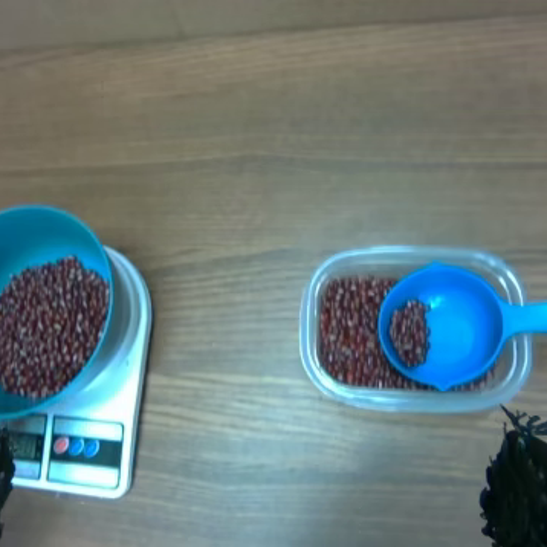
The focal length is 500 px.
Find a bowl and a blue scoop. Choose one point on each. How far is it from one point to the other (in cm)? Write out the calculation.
Bowl: pixel (28, 236), depth ≈ 43.4 cm
Blue scoop: pixel (472, 321), depth ≈ 37.5 cm
Offset in the image plane ≈ 37.1 cm
Depth offset = 43.4 - 37.5 = 5.9 cm
Distance = √(offset in the image plane² + depth offset²) = √(37.1² + 5.9²) = 37.6 cm
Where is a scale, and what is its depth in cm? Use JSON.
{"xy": [72, 442], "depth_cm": 42.9}
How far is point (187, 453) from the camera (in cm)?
42.9
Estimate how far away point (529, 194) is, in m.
0.444
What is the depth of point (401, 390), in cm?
36.3
